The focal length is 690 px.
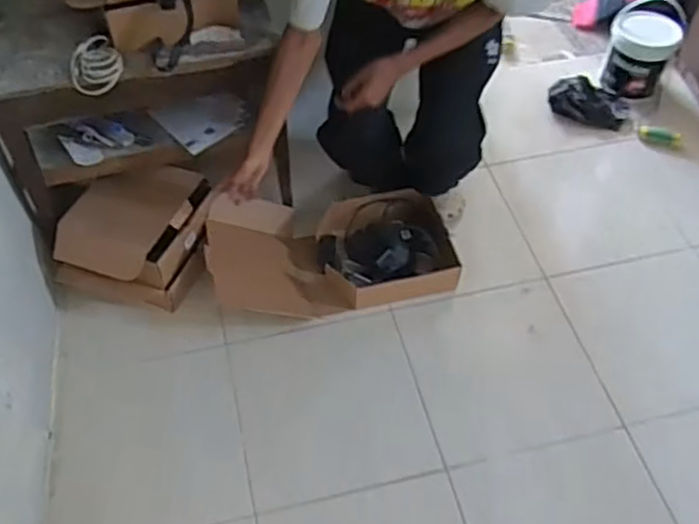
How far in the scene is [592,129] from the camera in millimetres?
1913

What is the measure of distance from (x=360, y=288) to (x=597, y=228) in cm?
65.3

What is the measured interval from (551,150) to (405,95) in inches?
25.17

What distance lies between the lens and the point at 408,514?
4.367 feet

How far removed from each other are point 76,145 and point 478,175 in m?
0.974

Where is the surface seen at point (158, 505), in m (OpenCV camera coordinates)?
(-0.364, 0.462, 1.312)

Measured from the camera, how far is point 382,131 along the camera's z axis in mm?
1540

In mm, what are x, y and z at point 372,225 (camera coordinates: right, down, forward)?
(54, -87, 1638)

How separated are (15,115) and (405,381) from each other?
948 mm

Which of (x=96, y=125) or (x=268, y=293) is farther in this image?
(x=268, y=293)

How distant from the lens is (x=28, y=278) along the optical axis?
140.8 centimetres

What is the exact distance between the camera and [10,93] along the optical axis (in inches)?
49.29

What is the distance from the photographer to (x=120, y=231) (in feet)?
4.965

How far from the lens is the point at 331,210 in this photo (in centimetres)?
165.4

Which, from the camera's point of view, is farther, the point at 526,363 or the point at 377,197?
the point at 377,197

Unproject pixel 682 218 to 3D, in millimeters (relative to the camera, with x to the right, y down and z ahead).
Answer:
(806, -106, 1711)

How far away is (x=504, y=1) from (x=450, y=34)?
15.3cm

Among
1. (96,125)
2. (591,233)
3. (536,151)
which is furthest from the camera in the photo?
(536,151)

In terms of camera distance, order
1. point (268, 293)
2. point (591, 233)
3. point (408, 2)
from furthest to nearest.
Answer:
point (591, 233), point (268, 293), point (408, 2)

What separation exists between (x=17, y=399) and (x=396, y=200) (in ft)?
3.008

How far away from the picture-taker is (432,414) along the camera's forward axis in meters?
1.430

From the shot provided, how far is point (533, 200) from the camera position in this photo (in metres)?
1.848
